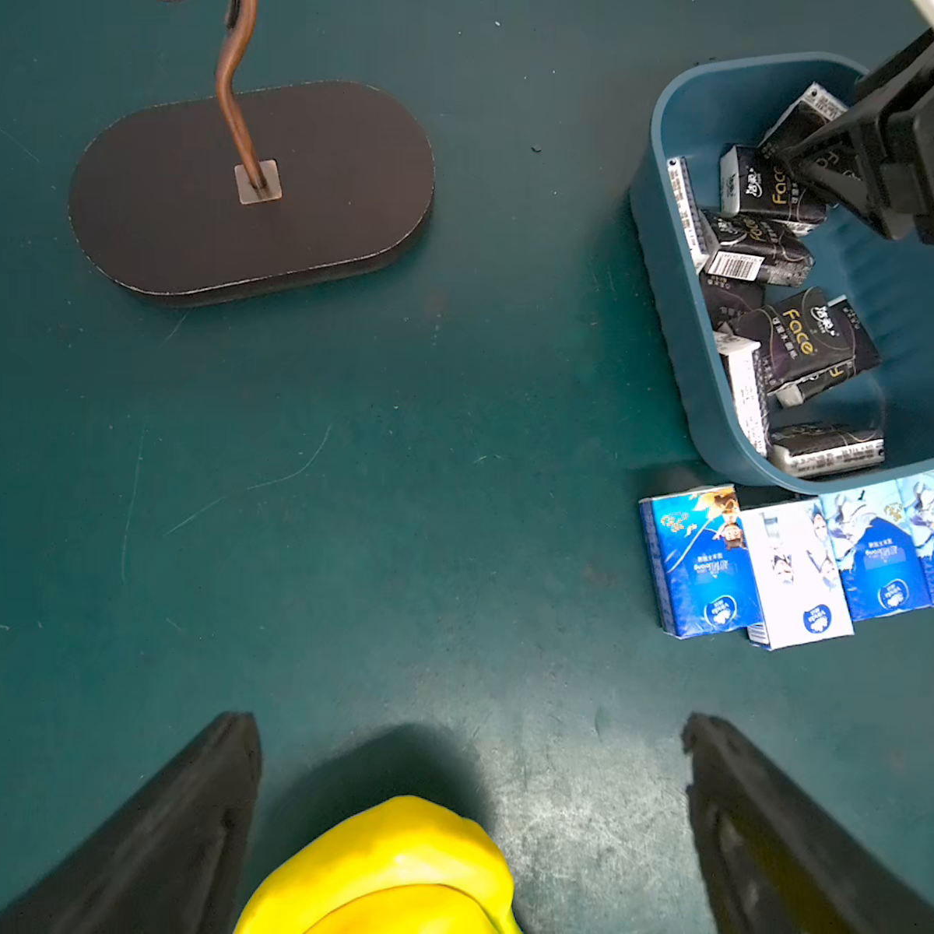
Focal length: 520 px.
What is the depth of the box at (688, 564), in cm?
28.9
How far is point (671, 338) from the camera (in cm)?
31.7
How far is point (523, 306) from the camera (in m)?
0.335
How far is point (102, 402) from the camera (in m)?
0.302
